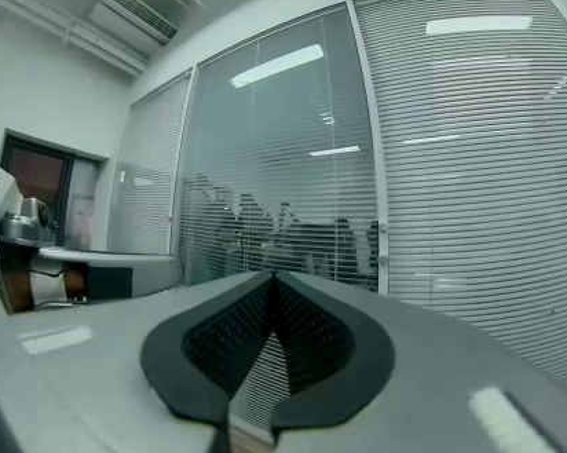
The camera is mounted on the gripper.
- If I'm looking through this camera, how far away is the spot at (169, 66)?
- 137.6 cm
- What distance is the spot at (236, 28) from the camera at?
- 100.8 cm
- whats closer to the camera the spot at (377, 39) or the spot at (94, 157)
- the spot at (377, 39)
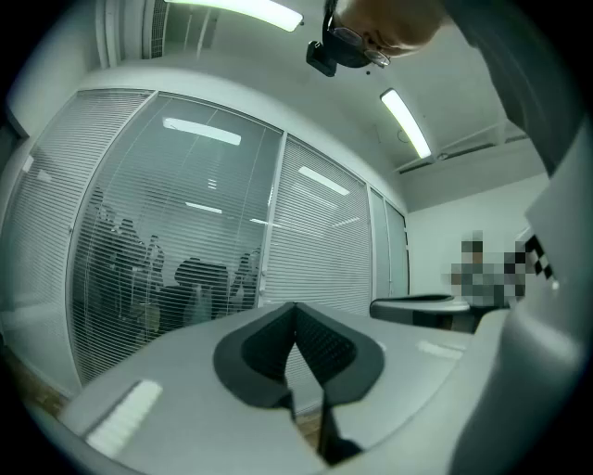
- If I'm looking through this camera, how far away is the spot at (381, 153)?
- 220.2 cm
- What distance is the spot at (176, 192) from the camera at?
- 57.9 cm
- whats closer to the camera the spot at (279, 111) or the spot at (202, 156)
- the spot at (202, 156)
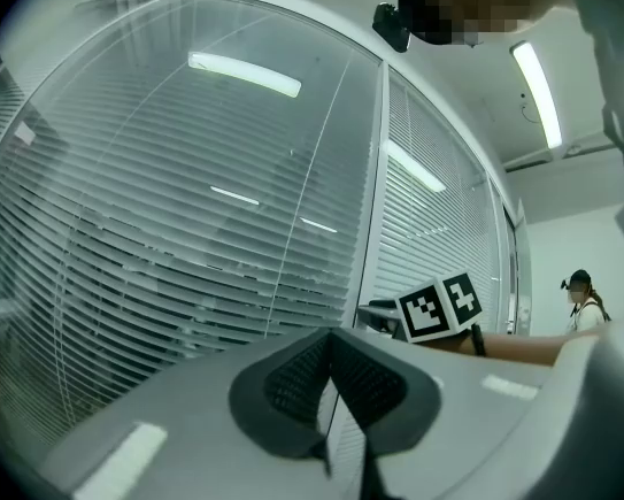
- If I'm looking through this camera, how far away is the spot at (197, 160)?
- 27.2 cm
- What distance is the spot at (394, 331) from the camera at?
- 21.1 cm
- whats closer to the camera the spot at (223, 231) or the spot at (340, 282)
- the spot at (223, 231)
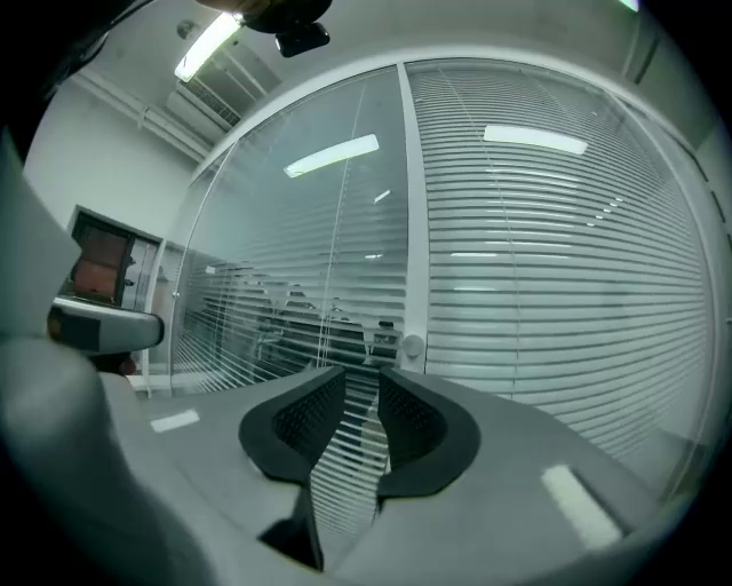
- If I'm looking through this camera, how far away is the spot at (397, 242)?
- 30.3 cm
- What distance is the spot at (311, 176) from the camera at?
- 43.0 cm
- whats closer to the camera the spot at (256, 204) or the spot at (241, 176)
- the spot at (256, 204)
